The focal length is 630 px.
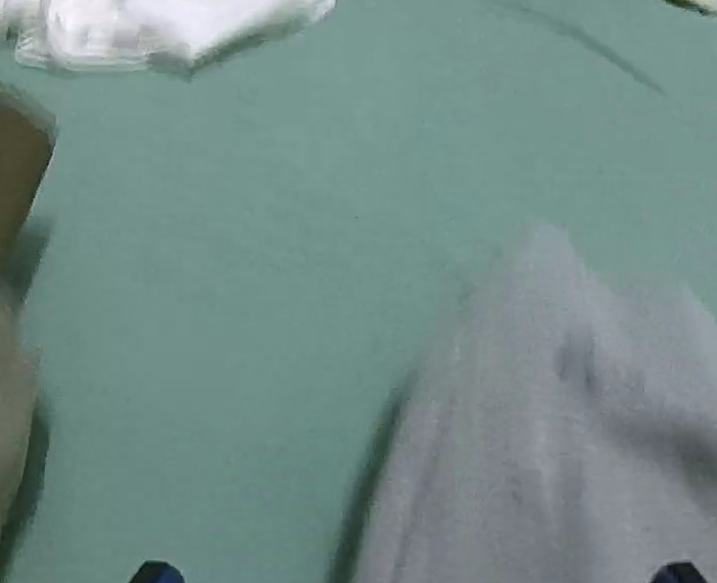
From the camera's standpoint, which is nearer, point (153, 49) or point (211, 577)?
point (211, 577)

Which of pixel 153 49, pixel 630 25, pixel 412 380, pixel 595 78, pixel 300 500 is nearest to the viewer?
pixel 300 500

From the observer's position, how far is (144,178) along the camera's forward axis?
276mm

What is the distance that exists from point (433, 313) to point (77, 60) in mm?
274

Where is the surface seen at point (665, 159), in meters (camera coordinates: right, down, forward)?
(0.186, -0.088, 0.350)

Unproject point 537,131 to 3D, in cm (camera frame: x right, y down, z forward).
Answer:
(10.1, -9.5, 34.6)

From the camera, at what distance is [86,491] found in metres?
0.174

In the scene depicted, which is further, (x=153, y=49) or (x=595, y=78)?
(x=595, y=78)

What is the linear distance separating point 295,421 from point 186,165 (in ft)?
0.483

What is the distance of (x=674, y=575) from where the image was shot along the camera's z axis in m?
0.091

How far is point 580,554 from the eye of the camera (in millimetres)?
149

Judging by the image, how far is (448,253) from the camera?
25.8 cm

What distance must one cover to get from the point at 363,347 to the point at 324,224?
6.8 cm

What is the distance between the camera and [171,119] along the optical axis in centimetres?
31.0

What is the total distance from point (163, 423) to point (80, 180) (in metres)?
0.141

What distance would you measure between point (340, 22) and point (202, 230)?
23.8 cm

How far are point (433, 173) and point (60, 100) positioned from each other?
0.694 feet

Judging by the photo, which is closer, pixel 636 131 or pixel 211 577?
pixel 211 577

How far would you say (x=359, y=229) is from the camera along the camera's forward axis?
0.870ft

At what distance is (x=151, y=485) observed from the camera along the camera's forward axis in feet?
0.583

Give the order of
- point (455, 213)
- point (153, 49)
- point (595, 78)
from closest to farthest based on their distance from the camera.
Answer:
point (455, 213), point (153, 49), point (595, 78)

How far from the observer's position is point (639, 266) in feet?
0.886

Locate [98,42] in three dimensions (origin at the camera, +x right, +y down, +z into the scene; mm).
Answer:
(-160, -158, 343)
